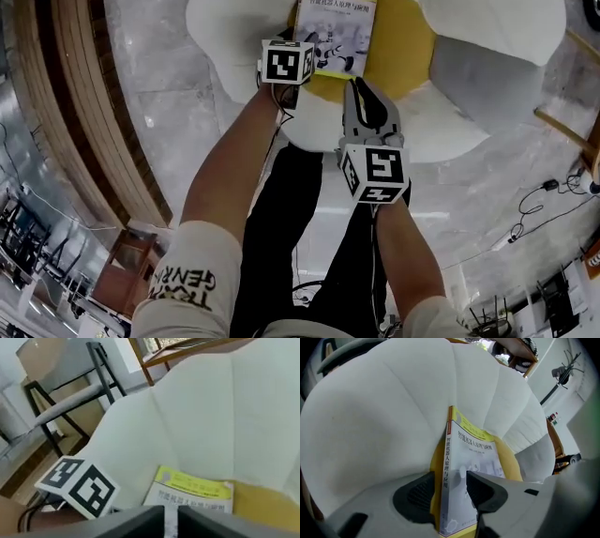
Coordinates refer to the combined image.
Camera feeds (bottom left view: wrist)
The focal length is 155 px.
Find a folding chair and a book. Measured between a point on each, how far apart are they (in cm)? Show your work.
Folding chair: at (76, 361), depth: about 87.0 cm
Book: at (187, 490), depth: about 34.7 cm
Gap in the image plane: about 86.3 cm
Depth gap = 87.0 - 34.7 = 52.3 cm
Straight-line distance = sqrt(gap in the image plane^2 + depth gap^2) = sqrt(86.3^2 + 52.3^2) = 100.9 cm
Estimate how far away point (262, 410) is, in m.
0.329
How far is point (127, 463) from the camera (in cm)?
36.2
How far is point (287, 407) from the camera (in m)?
0.292
